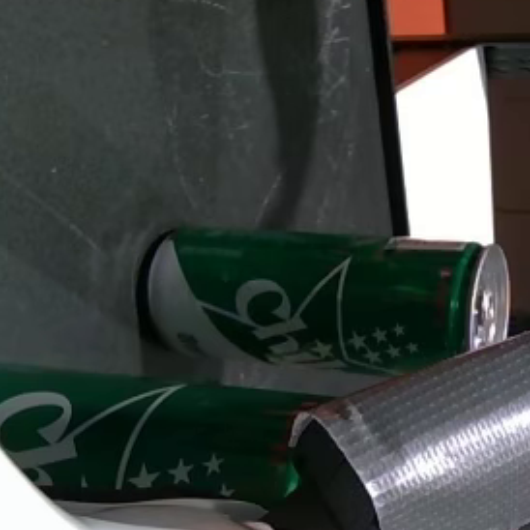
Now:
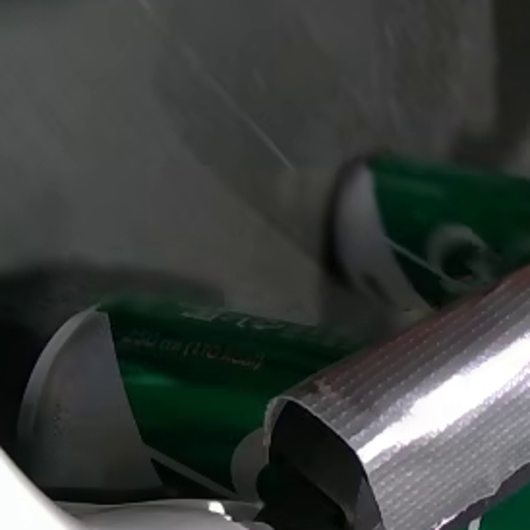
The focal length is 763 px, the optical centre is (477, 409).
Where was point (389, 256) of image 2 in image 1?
[202, 315]
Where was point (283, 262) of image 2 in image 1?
[100, 333]
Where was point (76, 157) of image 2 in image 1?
out of view
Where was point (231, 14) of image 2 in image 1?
[19, 117]
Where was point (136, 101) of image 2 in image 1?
out of view
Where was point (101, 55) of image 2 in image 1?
out of view
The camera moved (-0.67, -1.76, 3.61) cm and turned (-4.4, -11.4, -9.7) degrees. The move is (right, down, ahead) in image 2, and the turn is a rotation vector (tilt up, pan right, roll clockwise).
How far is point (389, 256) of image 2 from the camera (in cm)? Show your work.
Same point in image 1: (202, 315)
Lens distortion: small
Without the rotation = (202, 315) rotated by (4.4, 11.4, 9.7) degrees = (384, 230)
Shift in y = 230 - 256 = -26 px
Pixels from centre = 230 - 409 = -179 px
Depth = (focal length * move down - pixels from centre * move ahead) / shift = (763 * (-1.76) - (-179) * 3.61) / (-26) = (-1342.88 - (-646.19)) / (-26) = -696.69 / (-26) = 26.8 cm
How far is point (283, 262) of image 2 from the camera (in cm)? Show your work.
Same point in image 1: (100, 333)
Lens distortion: small
Without the rotation = (100, 333) rotated by (4.4, 11.4, 9.7) degrees = (291, 234)
Shift in y = 234 - 262 = -28 px
Pixels from centre = 234 - 409 = -175 px
Depth = (focal length * move down - pixels from centre * move ahead) / shift = (763 * (-1.76) - (-175) * 3.61) / (-28) = (-1342.88 - (-631.75)) / (-28) = -711.13 / (-28) = 25.4 cm
